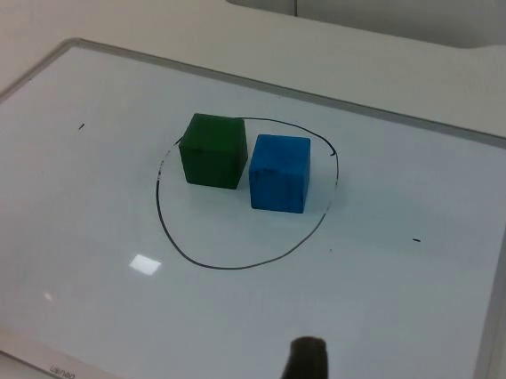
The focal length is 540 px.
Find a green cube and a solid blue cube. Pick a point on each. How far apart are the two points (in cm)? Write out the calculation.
Green cube: at (214, 140), depth ≈ 49.6 cm
Solid blue cube: at (279, 168), depth ≈ 46.7 cm
Offset across the image ≈ 6.6 cm
Depth offset = 49.6 − 46.7 = 2.9 cm
Distance = √(offset across the image² + depth offset²) = √(6.6² + 2.9²) = 7.2 cm
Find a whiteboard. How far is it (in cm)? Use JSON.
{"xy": [402, 279], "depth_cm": 45.2}
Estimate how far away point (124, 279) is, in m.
0.46
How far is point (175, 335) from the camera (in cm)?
42.2
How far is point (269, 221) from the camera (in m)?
0.50
